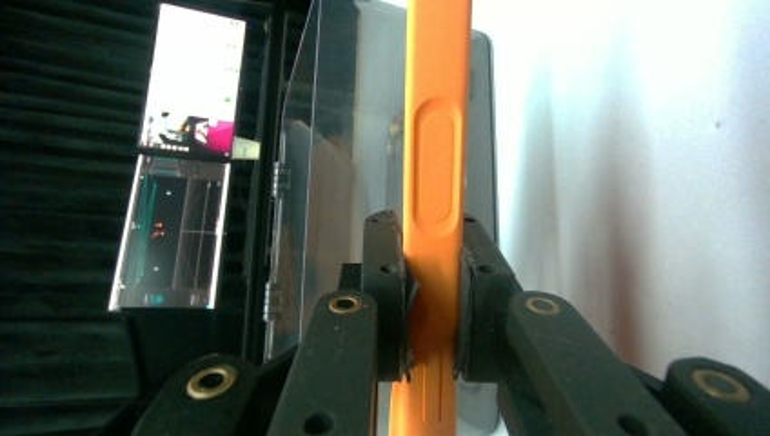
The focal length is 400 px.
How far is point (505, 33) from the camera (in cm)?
21.4
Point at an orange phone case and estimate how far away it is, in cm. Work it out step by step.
Location: (424, 407)
Endpoints: (403, 216), (461, 219)
Apparent size = √((461 − 403)² + (219 − 216)²) = 58 px
Physical size ≈ 1.3 cm
Depth = focal length × physical size / apparent size = 400 × 1.3 / 58 = 9.0 cm
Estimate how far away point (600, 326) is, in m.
0.146
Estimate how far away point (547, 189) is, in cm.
17.6
